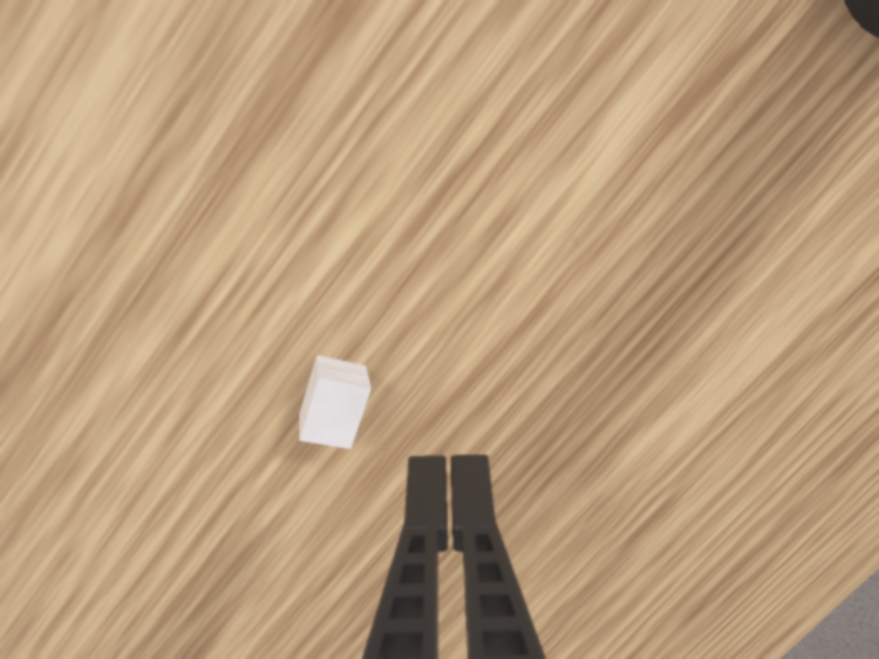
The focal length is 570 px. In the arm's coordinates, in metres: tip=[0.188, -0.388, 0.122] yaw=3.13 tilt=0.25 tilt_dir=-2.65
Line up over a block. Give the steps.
Block: pixel (334, 402)
Going straight down, the gripper lands at: (393, 327)
Offset right in the picture ~ -0.029 m
Offset up in the picture ~ -0.021 m
Picture right, in the arm's axes = (cos(yaw), sin(yaw)) = (cos(3.13), sin(3.13)) = (-1.000, 0.012)
Picture up, in the arm's axes = (-sin(yaw), cos(yaw)) = (-0.012, -1.000)
Move = offset right * picture right + offset up * picture up = -0.029 * (-1.000, 0.012) + (-0.021) * (-0.012, -1.000) = (0.029, 0.021) m
Goal = tip + move = (0.188, -0.388) + (0.029, 0.021) = (0.217, -0.367) m
Length of the move = sqrt(0.029**2 + 0.021**2) = 0.036 m
Already lined up (within 0.02 m)? 0.036 >= 0.02, so no
